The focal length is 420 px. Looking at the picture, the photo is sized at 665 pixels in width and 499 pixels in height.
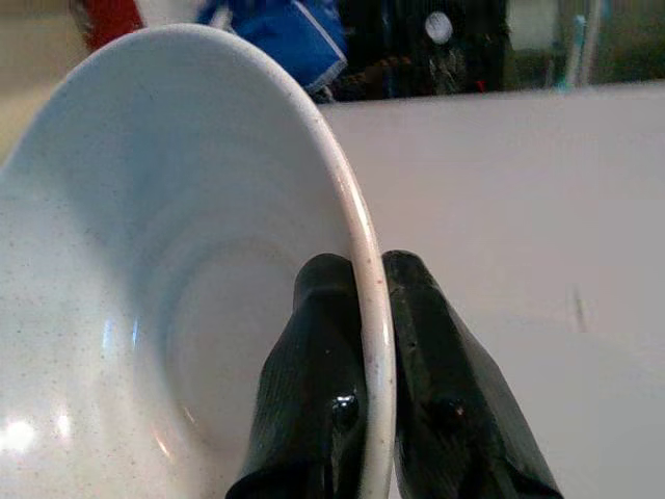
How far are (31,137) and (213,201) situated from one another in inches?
2.22

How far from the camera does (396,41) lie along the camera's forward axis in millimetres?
905

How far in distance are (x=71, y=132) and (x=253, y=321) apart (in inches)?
3.13

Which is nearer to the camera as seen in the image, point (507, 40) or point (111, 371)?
point (111, 371)

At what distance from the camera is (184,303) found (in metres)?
0.14

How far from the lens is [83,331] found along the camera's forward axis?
0.15 m

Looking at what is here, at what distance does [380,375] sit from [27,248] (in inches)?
5.38

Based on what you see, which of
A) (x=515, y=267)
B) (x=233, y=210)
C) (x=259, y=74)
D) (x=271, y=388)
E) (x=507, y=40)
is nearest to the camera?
(x=271, y=388)

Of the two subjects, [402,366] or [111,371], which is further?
[111,371]

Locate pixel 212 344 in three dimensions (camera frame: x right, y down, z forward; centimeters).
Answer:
(-3.9, 3.3, 13.8)

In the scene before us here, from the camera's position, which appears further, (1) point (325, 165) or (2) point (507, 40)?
(2) point (507, 40)

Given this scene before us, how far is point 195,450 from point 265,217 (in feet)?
0.26

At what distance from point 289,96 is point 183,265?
0.283ft

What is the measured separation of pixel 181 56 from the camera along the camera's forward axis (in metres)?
0.10

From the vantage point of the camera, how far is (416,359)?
6.2cm

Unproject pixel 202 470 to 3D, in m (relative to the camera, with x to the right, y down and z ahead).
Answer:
(-0.041, 0.071, 0.133)

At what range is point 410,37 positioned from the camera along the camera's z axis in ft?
2.92

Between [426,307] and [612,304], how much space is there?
20.3 centimetres

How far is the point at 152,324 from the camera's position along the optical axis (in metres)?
0.15

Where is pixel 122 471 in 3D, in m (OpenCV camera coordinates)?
(-0.068, 0.074, 0.137)

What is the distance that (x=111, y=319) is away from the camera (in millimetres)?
151

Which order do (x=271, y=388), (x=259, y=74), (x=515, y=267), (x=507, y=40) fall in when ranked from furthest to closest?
(x=507, y=40) → (x=515, y=267) → (x=259, y=74) → (x=271, y=388)

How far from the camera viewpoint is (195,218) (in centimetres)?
13.9
